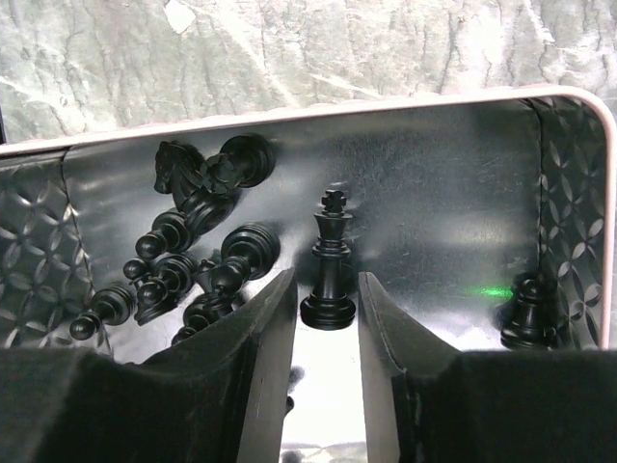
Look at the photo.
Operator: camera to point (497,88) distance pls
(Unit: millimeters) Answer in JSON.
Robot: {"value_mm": 131}
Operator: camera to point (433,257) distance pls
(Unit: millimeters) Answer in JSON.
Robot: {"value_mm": 147}
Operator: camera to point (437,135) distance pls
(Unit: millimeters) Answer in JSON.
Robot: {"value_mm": 135}
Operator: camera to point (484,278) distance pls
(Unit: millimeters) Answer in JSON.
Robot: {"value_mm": 146}
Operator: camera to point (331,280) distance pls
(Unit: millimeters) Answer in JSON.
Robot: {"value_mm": 146}
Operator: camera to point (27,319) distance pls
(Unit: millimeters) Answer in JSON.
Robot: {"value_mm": 144}
